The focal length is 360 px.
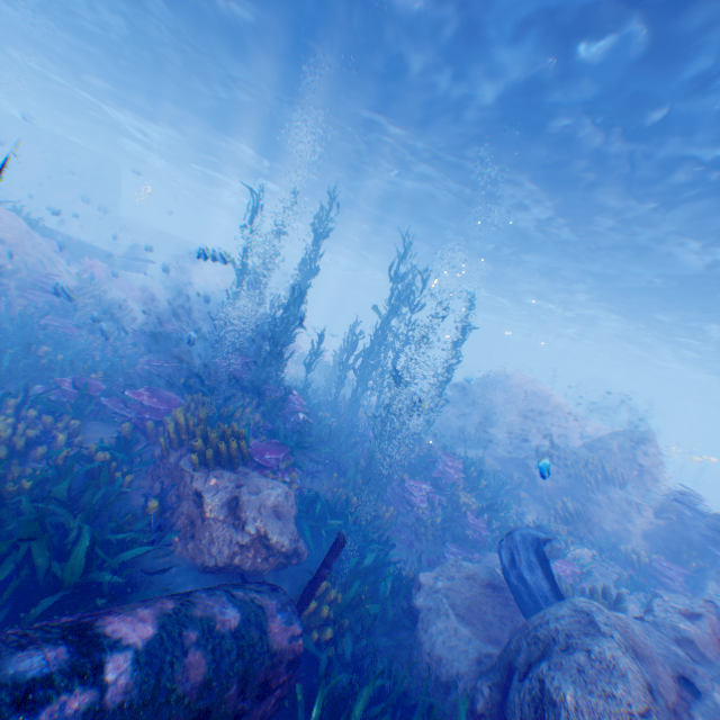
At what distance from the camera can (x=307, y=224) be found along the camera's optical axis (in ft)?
124

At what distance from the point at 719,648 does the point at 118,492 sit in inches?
378

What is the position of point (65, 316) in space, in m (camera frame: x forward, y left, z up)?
(13.04, 10.66, 1.57)

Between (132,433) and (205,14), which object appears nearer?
(132,433)

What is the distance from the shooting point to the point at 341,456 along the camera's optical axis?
11398mm

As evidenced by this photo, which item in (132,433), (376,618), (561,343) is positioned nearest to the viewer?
(376,618)

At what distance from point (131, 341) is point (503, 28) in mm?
15565

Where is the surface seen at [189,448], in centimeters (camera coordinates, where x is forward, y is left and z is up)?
(666, 316, -163)

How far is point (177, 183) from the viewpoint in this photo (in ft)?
141

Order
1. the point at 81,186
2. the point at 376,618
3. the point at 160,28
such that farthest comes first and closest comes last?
the point at 81,186 → the point at 160,28 → the point at 376,618

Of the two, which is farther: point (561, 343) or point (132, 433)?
point (561, 343)

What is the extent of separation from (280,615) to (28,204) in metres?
41.4

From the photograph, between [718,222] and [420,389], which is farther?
[718,222]

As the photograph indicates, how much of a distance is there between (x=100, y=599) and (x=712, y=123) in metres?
16.0

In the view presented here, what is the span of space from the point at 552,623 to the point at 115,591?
224 inches

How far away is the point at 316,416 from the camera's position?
13562 mm

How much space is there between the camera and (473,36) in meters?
9.66

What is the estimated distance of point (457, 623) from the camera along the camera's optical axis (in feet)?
19.7

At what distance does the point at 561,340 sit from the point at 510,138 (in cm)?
4039

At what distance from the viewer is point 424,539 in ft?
33.3

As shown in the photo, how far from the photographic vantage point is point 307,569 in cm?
629

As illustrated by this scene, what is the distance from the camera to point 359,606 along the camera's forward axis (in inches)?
231

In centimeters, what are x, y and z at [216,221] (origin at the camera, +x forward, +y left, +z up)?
(6009, 2394, 2319)
